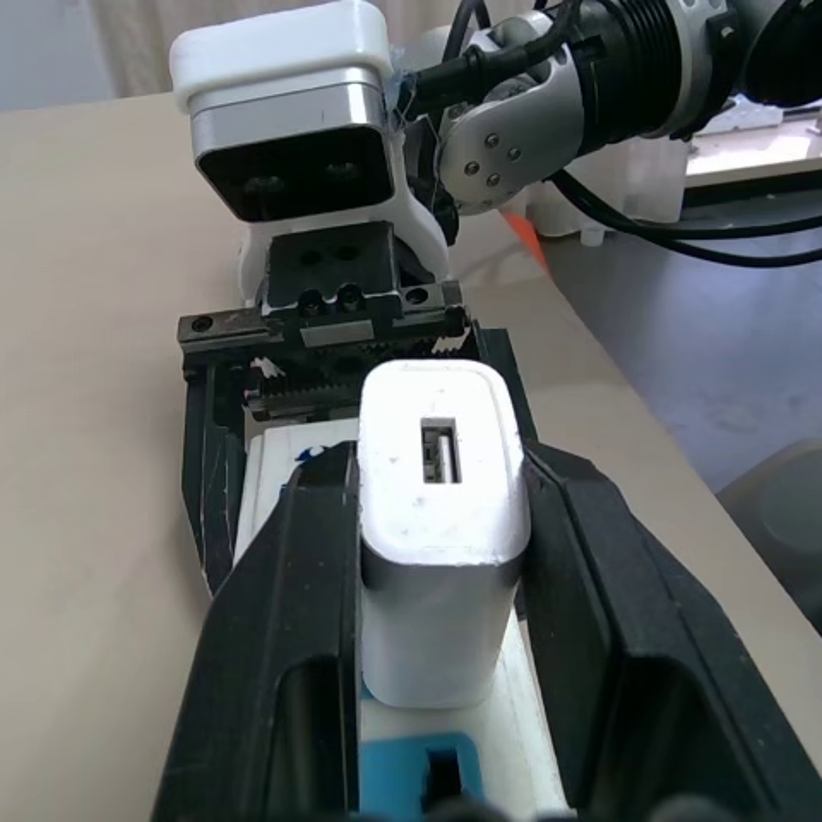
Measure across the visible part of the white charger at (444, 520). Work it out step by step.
True span: about 5.7 cm
Endpoints: (441, 361), (448, 708)
Apparent span = sqrt((448 - 441)^2 + (708 - 361)^2) = 347 px
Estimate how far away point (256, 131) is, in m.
0.14
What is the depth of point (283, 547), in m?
0.07
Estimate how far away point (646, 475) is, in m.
0.21
